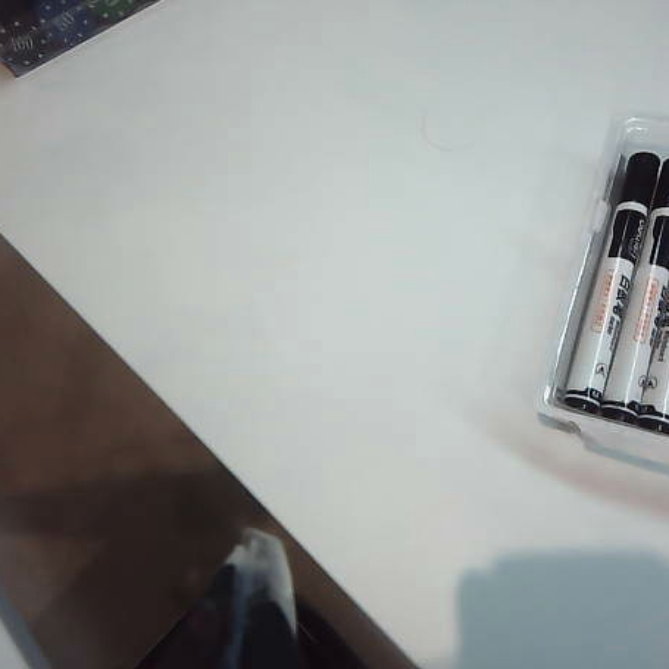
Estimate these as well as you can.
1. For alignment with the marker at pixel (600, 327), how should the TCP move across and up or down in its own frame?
Move the gripper 14.4 centimeters right and 9.0 centimeters down.
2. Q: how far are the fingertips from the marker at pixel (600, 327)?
26.8 centimeters, roughly.
